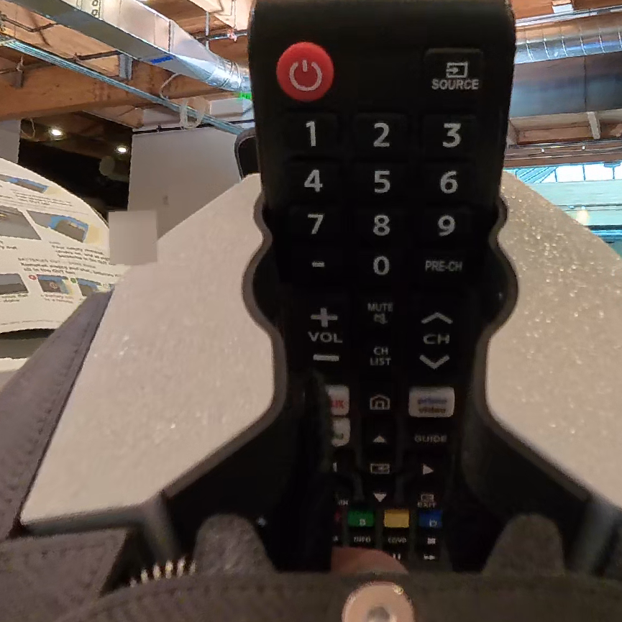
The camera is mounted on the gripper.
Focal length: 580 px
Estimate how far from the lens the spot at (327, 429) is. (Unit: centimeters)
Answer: 11.8 cm
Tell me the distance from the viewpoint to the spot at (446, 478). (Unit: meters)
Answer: 0.137 m
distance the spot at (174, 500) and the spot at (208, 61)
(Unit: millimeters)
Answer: 4940 mm
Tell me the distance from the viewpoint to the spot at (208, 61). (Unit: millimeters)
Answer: 4504 mm
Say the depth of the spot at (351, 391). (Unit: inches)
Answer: 5.1 in
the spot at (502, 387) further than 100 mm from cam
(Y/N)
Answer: N
